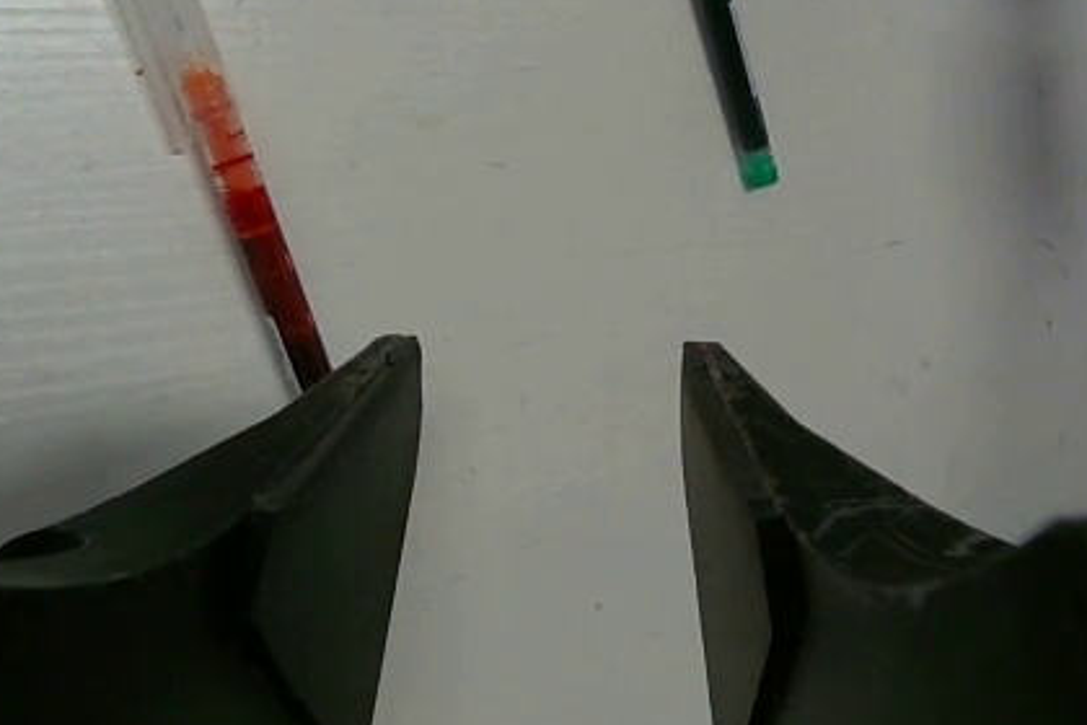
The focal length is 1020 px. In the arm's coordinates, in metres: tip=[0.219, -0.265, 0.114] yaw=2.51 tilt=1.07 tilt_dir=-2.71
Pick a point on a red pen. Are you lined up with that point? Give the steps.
Red pen: pixel (236, 174)
Going straight down, the gripper lands at: (272, 319)
Offset right in the image ≈ -0.008 m
Offset up in the image ≈ 0.031 m
Image right, in the arm's axes = (cos(yaw), sin(yaw)) = (cos(2.51), sin(2.51)) = (-0.807, 0.590)
Image up, in the arm's axes = (-sin(yaw), cos(yaw)) = (-0.590, -0.807)
Move = offset right × image right + offset up × image up = -0.008 × (-0.807, 0.590) + 0.031 × (-0.590, -0.807) = (-0.012, -0.030) m
New position = tip + move = (0.219, -0.265) + (-0.012, -0.030) = (0.207, -0.295) m
Distance to move = √((-0.012)² + (-0.030)²) = 0.032 m
Lined up (within 0.02 m)? 0.032 ≥ 0.02, so no
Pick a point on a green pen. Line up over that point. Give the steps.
Green pen: pixel (702, 6)
Going straight down, the gripper lands at: (272, 319)
Offset right in the image ≈ 0.134 m
Offset up in the image ≈ 0.087 m
Image right, in the arm's axes = (cos(yaw), sin(yaw)) = (cos(2.51), sin(2.51)) = (-0.807, 0.590)
Image up, in the arm's axes = (-sin(yaw), cos(yaw)) = (-0.590, -0.807)
Move = offset right × image right + offset up × image up = 0.134 × (-0.807, 0.590) + 0.087 × (-0.590, -0.807) = (-0.159, 0.009) m
New position = tip + move = (0.219, -0.265) + (-0.159, 0.009) = (0.060, -0.256) m
Distance to move = √((-0.159)² + 0.009²) = 0.159 m
Lined up before moving (within 0.02 m)? 0.159 ≥ 0.02, so no
